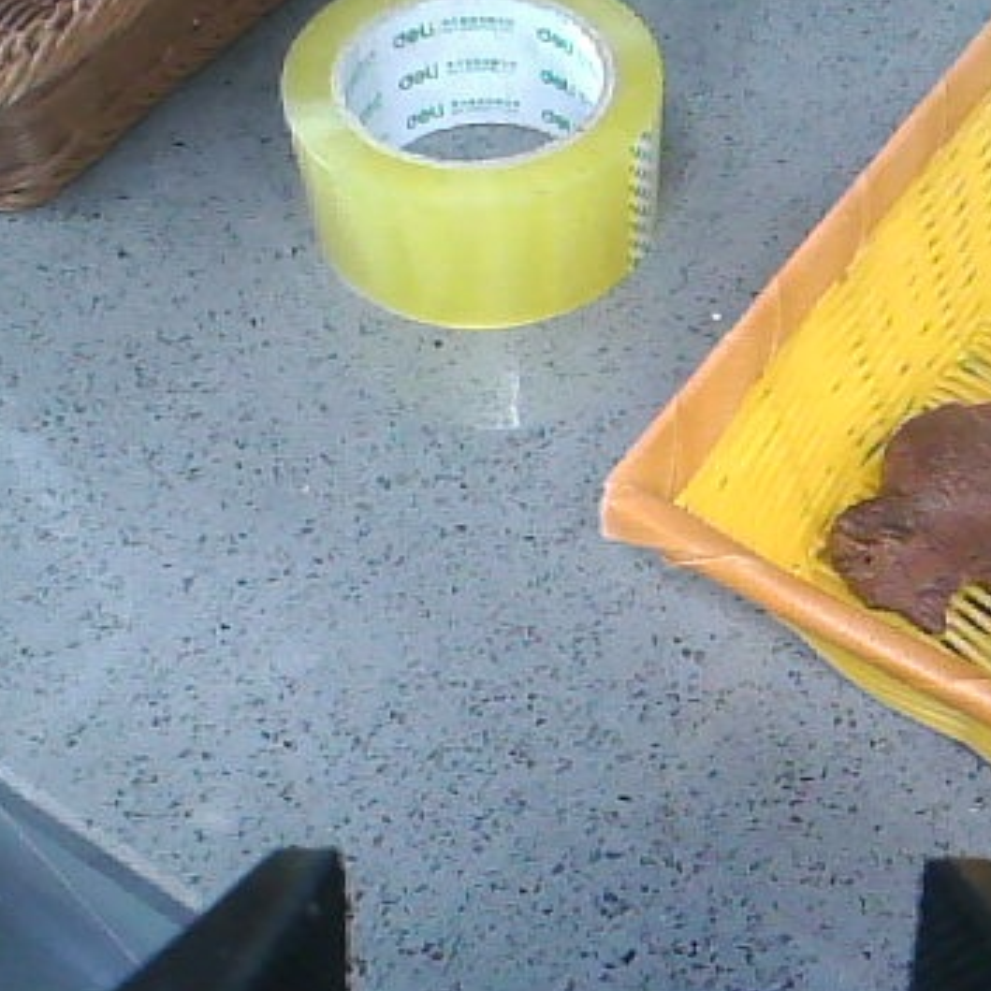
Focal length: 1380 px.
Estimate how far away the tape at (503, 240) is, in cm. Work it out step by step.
Physical size: about 10.3 cm
Opposite edges: (296, 150), (658, 150)
Apparent size = 658 - 296 = 362 px
Depth = focal length * physical size / apparent size = 1380 * 10.3 / 362 = 39.3 cm
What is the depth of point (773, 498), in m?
0.327
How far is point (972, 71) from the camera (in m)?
0.358
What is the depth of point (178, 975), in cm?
8.9
